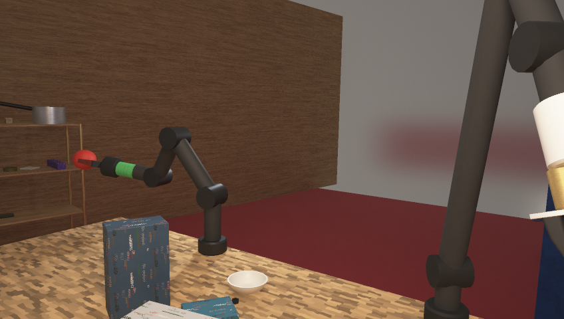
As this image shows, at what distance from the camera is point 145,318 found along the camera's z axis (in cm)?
58.8

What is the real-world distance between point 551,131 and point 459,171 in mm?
225

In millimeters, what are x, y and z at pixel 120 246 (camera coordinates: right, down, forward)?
(-279, 151, 696)

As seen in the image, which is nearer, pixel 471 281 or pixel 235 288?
pixel 471 281

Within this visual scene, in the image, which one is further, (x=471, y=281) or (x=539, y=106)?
(x=471, y=281)

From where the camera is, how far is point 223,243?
1034mm

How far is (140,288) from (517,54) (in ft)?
2.25

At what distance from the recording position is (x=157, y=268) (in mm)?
735

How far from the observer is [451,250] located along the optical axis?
0.68 metres

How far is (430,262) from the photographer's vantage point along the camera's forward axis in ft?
2.34

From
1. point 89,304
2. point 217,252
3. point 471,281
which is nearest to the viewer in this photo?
point 471,281

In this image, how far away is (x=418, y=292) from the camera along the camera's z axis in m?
2.58

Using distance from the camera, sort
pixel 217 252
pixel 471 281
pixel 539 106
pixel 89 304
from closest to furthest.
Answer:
pixel 539 106 < pixel 471 281 < pixel 89 304 < pixel 217 252

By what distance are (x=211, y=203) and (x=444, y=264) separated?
1.840ft

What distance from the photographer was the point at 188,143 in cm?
106.1

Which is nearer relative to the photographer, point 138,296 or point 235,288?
point 138,296

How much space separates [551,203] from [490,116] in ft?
5.00

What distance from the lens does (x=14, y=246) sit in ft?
3.49

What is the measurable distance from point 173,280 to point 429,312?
0.52 meters

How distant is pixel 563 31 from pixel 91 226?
1.26 m

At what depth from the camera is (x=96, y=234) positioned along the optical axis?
3.848 ft

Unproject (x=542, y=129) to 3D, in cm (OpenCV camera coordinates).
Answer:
(27.8, -3.2, 42.9)

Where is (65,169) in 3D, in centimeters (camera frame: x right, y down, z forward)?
(-124.2, 5.9, 230.6)
